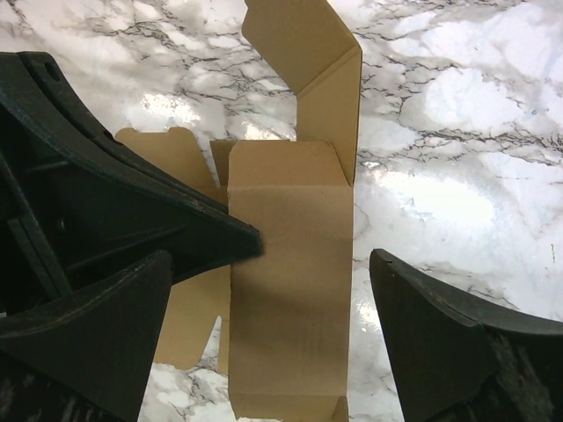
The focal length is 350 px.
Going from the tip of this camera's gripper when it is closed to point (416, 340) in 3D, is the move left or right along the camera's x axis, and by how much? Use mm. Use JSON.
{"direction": "right", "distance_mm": 44}

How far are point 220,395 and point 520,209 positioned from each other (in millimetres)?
269

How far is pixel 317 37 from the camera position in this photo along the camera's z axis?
0.18 m

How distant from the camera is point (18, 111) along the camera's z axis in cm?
10.7

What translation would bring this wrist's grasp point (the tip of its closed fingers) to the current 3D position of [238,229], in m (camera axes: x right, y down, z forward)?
(-0.014, -0.012, 0.004)

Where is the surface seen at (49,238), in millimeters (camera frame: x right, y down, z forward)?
(-86, 10, 126)

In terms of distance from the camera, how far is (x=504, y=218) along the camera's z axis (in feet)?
0.80

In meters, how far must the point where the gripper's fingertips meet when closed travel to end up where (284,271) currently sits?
0.02

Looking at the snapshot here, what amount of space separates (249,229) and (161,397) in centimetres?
21.4

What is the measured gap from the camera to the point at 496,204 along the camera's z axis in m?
0.24

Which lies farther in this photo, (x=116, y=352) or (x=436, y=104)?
(x=436, y=104)

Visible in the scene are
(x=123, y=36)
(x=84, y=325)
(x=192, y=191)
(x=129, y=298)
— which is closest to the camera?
(x=84, y=325)

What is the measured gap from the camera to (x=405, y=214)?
9.93 inches

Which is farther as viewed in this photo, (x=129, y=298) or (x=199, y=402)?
(x=199, y=402)

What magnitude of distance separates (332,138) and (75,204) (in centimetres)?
13.0

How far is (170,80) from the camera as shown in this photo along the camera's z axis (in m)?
0.27

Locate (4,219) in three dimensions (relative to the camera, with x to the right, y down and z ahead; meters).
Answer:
(-0.094, 0.002, 0.115)

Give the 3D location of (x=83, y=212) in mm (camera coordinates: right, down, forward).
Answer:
(-80, 0, 137)

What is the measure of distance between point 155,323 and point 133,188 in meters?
0.05

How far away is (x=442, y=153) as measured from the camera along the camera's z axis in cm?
24.6

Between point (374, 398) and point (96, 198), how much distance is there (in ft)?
0.80

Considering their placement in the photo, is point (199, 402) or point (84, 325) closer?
point (84, 325)

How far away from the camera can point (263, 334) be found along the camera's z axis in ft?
0.55

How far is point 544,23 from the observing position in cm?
23.3

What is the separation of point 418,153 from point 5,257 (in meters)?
0.24

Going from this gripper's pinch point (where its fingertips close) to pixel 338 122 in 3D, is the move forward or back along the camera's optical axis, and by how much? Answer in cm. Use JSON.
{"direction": "forward", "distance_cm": 3.6}

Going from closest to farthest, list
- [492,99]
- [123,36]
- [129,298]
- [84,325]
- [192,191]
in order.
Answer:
1. [84,325]
2. [129,298]
3. [192,191]
4. [492,99]
5. [123,36]
